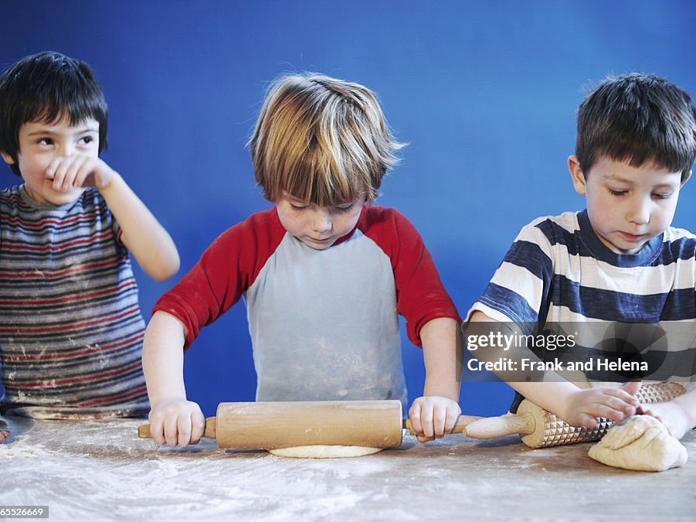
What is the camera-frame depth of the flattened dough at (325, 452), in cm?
103.4
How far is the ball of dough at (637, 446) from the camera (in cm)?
94.8
